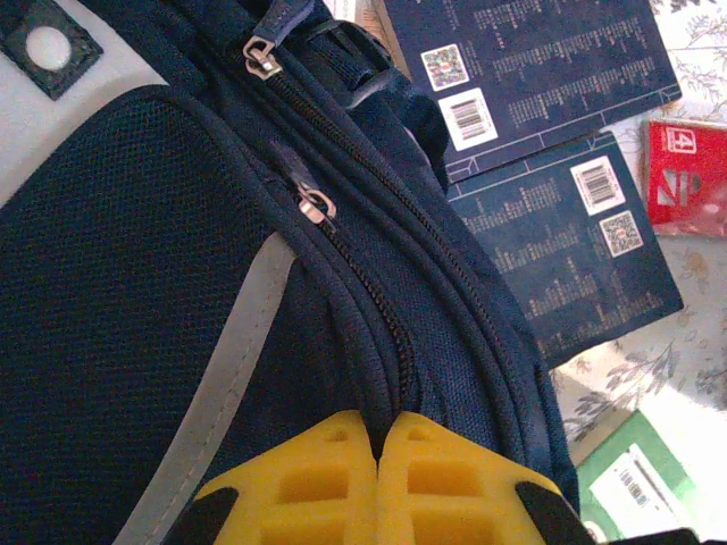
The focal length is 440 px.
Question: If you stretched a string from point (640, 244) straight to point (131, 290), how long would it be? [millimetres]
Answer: about 294 millimeters

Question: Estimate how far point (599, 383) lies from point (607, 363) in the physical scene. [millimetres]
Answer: about 14 millimeters

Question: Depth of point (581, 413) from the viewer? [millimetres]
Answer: about 282 millimeters

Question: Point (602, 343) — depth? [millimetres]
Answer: about 272 millimeters

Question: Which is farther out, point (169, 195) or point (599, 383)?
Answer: point (599, 383)

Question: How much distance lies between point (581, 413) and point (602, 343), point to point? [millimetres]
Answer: about 49 millimeters

